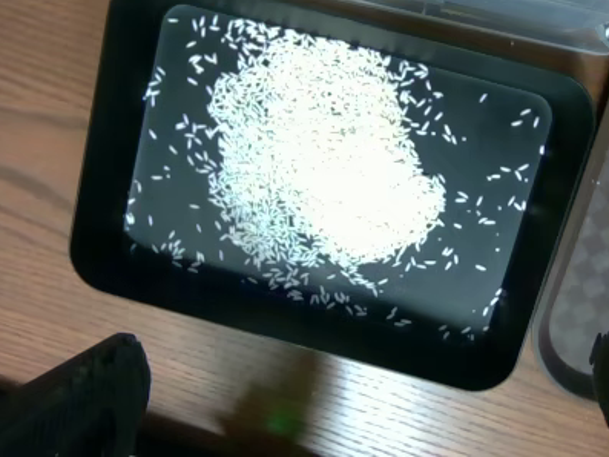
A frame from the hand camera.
(1) How wide must the gripper open to fit around the black tray at (x=465, y=359)?
Solution: 19.9 centimetres
(2) I'm curious how long the black tray at (x=465, y=359) is.
Solution: 28.3 centimetres
